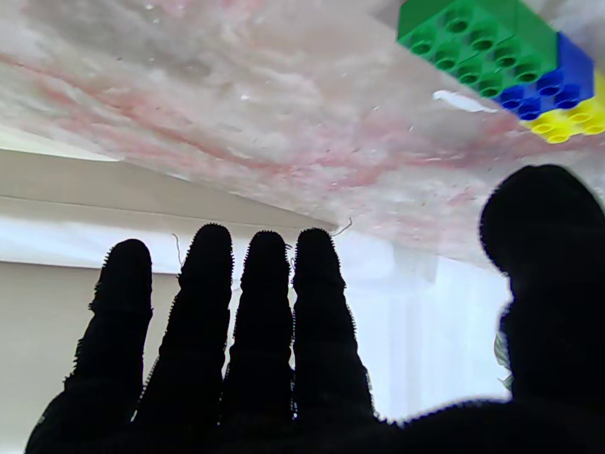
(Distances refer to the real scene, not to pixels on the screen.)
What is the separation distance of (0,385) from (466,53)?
502 mm

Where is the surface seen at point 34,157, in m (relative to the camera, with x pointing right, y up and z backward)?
(-0.332, 0.086, -0.382)

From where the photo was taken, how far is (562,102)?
0.19 m

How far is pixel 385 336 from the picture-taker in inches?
26.40

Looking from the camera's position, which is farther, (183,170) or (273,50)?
(183,170)

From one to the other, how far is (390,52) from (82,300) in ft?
1.34

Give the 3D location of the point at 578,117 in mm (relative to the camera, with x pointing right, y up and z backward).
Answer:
(145, 58, -203)

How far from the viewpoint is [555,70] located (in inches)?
6.80

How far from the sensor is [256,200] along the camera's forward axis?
0.53m

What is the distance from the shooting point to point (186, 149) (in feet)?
1.23

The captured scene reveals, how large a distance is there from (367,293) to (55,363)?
1.651 ft

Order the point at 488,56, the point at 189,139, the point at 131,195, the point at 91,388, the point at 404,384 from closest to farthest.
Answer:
the point at 91,388, the point at 488,56, the point at 189,139, the point at 131,195, the point at 404,384

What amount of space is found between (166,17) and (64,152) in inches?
12.27

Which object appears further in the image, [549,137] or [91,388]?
[549,137]

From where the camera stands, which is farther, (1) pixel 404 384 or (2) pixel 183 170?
(1) pixel 404 384

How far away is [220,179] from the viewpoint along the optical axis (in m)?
0.46

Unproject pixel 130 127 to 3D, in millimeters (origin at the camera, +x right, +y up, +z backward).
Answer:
(-177, 102, -331)

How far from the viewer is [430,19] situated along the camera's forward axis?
0.14 metres

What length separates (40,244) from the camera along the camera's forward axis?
1.210ft

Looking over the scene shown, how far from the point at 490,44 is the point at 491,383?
834 millimetres

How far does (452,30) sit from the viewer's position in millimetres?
150

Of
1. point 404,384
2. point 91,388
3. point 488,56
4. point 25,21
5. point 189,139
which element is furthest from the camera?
point 404,384

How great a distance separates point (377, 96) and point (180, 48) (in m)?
0.13
